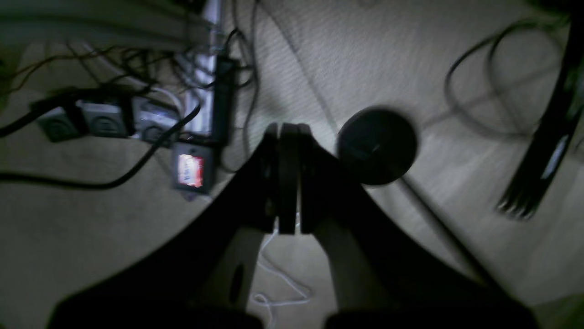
Operator: Tell me how far into the scene the surface at 228,115 sits, measured from the camera. (Unit: m) Answer in a sentence.
Robot: Seen from the camera, the surface at 228,115 lies at a depth of 0.598 m.
Operator: Tell me how far into the scene the surface at 9,108 sits, measured from the camera. (Unit: m) Answer in a sentence.
Robot: The z-distance from the camera to the surface at 9,108 is 0.641 m.
Operator: In the actual world, the surface at 62,260 is how far from the surface at 228,115? (Unit: m) Answer in a sentence.
Robot: The Euclidean distance from the surface at 62,260 to the surface at 228,115 measures 0.830 m.
Operator: The surface at 335,47 or the surface at 5,167, which one's closer? Answer in a sentence.
Robot: Between the surface at 5,167 and the surface at 335,47, the lens is nearest to the surface at 335,47.
Operator: Estimate how far from the lens the surface at 14,70 is. (Unit: m) Answer in a sentence.
Robot: From the viewpoint of this photo, the surface at 14,70 is 0.600 m away.
